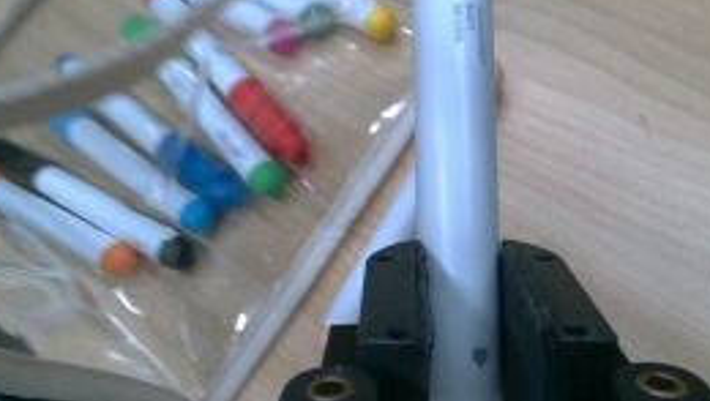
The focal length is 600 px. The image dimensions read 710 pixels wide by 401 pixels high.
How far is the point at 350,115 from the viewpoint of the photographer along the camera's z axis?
0.875 ft

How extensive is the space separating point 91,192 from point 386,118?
0.134 metres

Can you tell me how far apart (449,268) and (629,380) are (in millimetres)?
46

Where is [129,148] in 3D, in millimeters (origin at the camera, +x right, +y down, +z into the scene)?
(-101, -23, 280)

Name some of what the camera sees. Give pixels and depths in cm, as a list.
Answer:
- red-capped marker [457, 195]: 11.6 cm

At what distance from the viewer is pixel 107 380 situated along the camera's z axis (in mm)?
175

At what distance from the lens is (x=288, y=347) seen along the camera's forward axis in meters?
0.232

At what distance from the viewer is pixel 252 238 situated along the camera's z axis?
0.839ft

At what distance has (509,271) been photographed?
0.100 meters

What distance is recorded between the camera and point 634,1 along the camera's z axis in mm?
251

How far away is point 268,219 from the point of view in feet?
0.843

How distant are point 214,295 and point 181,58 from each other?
11.6 cm

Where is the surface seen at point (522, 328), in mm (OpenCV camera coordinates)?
(25, 19, 85)

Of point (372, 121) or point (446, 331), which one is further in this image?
point (372, 121)

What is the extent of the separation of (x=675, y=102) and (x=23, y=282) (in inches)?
11.48

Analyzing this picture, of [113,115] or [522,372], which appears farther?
[113,115]

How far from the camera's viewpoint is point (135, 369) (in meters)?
0.247

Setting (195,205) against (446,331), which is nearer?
(446,331)
